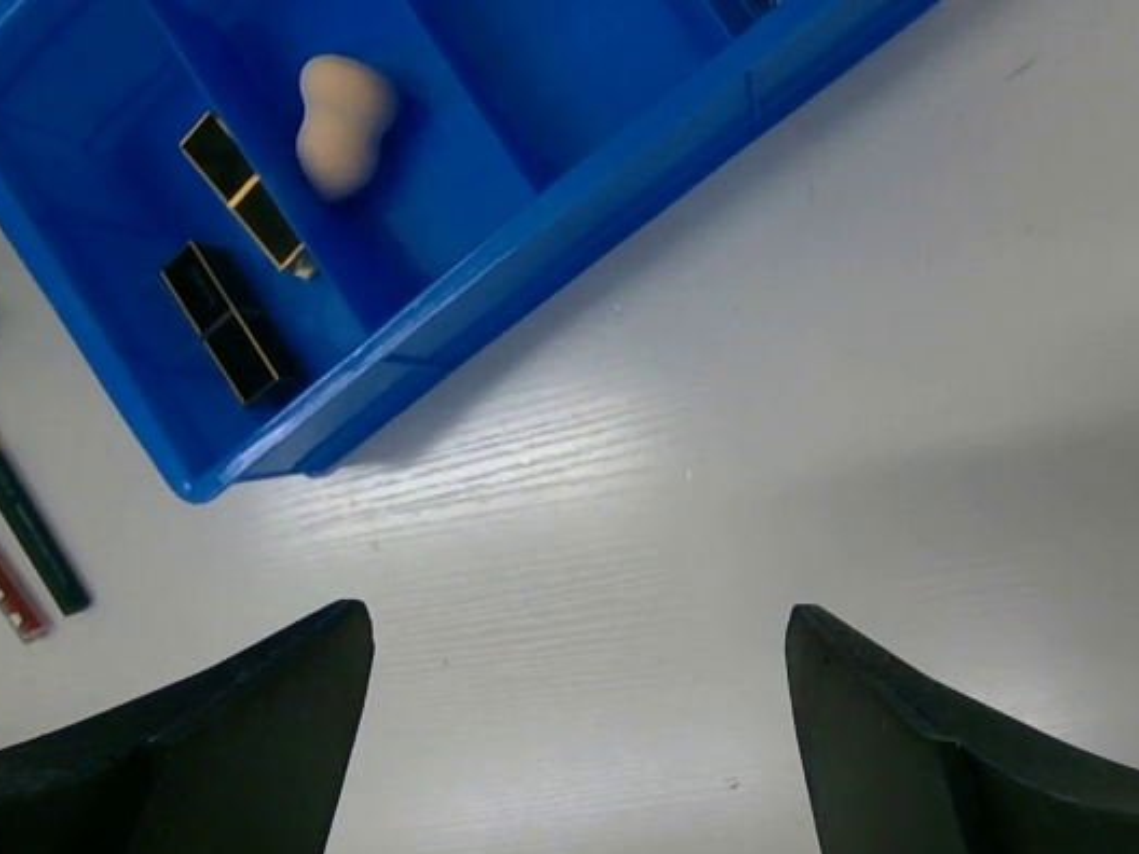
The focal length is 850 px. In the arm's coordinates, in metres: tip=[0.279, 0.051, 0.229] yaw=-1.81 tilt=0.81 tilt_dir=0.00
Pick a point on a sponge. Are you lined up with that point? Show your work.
Sponge: pixel (346, 119)
Spot straight below the gripper: (720, 513)
Error right in the image ≈ -0.146 m
Error up in the image ≈ 0.158 m
Image right, in the arm's axes = (cos(yaw), sin(yaw)) = (cos(-1.81), sin(-1.81)) = (-0.237, -0.972)
Image up, in the arm's axes = (-sin(yaw), cos(yaw)) = (0.972, -0.237)
Move = error right × image right + error up × image up = -0.146 × (-0.237, -0.972) + 0.158 × (0.972, -0.237) = (0.188, 0.104) m
Goal = tip + move = (0.279, 0.051) + (0.188, 0.104) = (0.467, 0.155) m
Distance to move = √(0.188² + 0.104²) = 0.215 m
Lined up (within 0.02 m)? 0.215 ≥ 0.02, so no
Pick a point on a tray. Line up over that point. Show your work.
Tray: pixel (546, 195)
Spot straight below the gripper: (720, 513)
Error right in the image ≈ -0.047 m
Error up in the image ≈ 0.110 m
Image right, in the arm's axes = (cos(yaw), sin(yaw)) = (cos(-1.81), sin(-1.81)) = (-0.237, -0.972)
Image up, in the arm's axes = (-sin(yaw), cos(yaw)) = (0.972, -0.237)
Move = error right × image right + error up × image up = -0.047 × (-0.237, -0.972) + 0.110 × (0.972, -0.237) = (0.118, 0.020) m
Goal = tip + move = (0.279, 0.051) + (0.118, 0.020) = (0.397, 0.071) m
Distance to move = √(0.118² + 0.020²) = 0.120 m
Lined up before moving (within 0.02 m)? 0.120 ≥ 0.02, so no
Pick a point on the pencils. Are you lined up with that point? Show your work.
Pencils: pixel (18, 510)
Spot straight below the gripper: (720, 513)
Error right in the image ≈ -0.352 m
Error up in the image ≈ -0.005 m
Image right, in the arm's axes = (cos(yaw), sin(yaw)) = (cos(-1.81), sin(-1.81)) = (-0.237, -0.972)
Image up, in the arm's axes = (-sin(yaw), cos(yaw)) = (0.972, -0.237)
Move = error right × image right + error up × image up = -0.352 × (-0.237, -0.972) + (-0.005) × (0.972, -0.237) = (0.079, 0.343) m
Goal = tip + move = (0.279, 0.051) + (0.079, 0.343) = (0.358, 0.394) m
Distance to move = √(0.079² + 0.343²) = 0.352 m
Lined up (within 0.02 m)? 0.352 ≥ 0.02, so no
